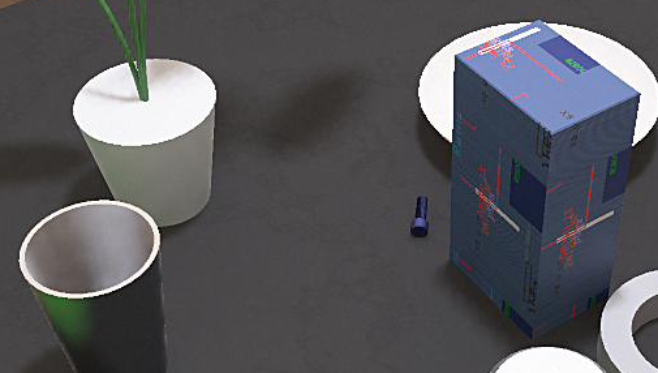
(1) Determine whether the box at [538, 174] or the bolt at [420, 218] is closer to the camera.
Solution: the box
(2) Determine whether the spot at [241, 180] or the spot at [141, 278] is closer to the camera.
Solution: the spot at [141, 278]
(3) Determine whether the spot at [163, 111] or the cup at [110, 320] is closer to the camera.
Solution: the cup at [110, 320]
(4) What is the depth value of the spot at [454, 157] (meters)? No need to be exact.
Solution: Close to 0.73 m.
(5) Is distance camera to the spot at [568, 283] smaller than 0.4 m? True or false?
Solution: False.
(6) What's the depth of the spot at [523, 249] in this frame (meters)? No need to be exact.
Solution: I'd estimate 0.70 m.
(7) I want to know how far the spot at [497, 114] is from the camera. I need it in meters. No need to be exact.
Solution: I'd estimate 0.67 m.
